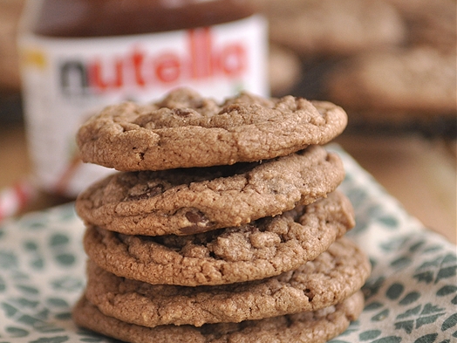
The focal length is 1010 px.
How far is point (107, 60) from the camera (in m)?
0.376
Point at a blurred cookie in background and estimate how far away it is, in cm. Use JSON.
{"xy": [336, 24], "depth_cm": 48.1}
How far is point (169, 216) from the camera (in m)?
0.266
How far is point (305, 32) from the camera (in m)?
0.481
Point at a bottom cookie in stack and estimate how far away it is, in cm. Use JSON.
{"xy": [229, 333], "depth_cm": 27.4}
